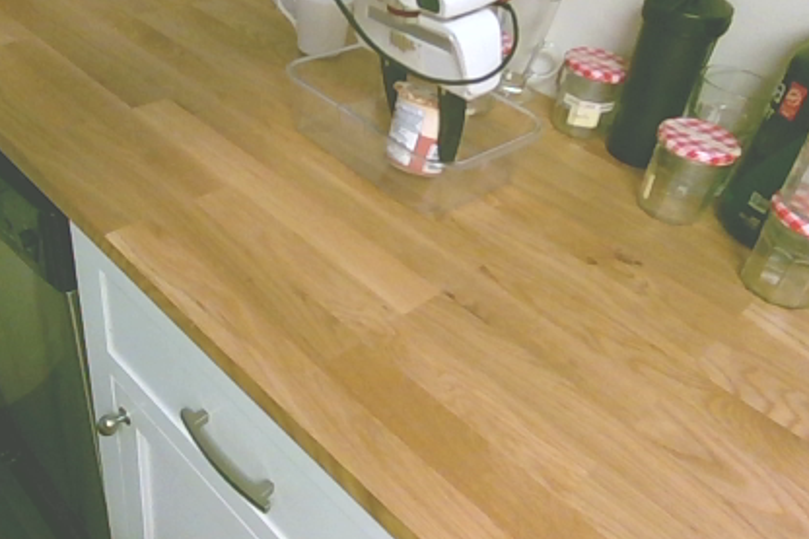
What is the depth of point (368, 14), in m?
0.81
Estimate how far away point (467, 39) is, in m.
0.67
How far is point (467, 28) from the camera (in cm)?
67.1
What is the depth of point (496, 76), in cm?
70.0
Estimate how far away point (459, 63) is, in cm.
69.6
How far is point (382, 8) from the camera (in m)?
0.78
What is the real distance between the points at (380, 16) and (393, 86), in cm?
7.8
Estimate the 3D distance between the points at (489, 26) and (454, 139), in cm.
13.8
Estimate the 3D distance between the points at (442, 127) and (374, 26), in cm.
13.1
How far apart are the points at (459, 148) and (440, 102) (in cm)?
6.2
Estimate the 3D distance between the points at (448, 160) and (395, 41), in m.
0.13
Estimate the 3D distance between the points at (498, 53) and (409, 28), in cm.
10.3
